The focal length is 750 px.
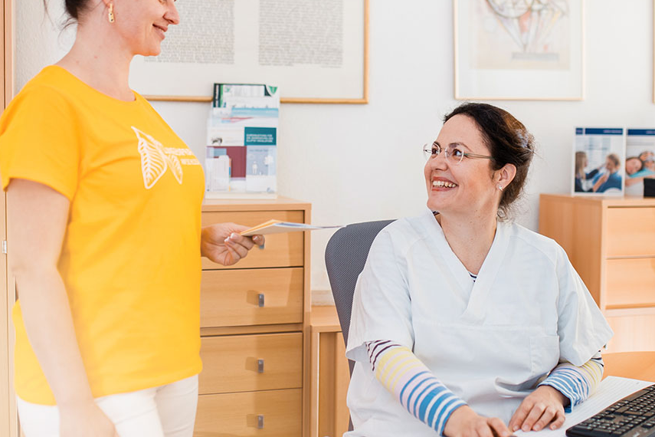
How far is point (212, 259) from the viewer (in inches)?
66.7

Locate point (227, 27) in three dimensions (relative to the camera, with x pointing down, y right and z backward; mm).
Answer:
(-700, -366, -2752)

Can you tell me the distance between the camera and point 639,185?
2914 mm

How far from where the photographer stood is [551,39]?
3023 millimetres

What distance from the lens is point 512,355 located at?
1.57 metres

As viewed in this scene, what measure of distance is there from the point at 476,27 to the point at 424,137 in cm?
49

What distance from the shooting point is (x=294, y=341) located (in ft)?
7.86

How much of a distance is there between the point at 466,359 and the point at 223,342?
101 centimetres

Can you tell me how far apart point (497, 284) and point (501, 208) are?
0.28 metres

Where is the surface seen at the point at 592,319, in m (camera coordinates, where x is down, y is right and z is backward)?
(0.23, 0.60, -1.68)

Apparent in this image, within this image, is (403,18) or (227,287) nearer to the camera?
(227,287)

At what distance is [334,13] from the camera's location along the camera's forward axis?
9.26 feet

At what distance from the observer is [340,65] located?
9.32 feet

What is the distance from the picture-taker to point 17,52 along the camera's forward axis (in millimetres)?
2627

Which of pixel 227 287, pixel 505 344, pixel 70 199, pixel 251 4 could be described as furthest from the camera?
pixel 251 4

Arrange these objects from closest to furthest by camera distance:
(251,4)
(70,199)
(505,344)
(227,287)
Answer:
(70,199) < (505,344) < (227,287) < (251,4)

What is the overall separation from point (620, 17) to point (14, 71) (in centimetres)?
237

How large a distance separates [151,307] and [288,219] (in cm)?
107

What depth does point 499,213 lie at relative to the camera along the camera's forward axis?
1.83 m

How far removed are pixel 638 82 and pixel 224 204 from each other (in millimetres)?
1902

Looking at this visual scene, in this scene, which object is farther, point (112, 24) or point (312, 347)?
point (312, 347)

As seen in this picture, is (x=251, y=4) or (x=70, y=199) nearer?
(x=70, y=199)

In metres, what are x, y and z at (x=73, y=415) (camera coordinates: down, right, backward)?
(0.31, -0.40, -1.20)
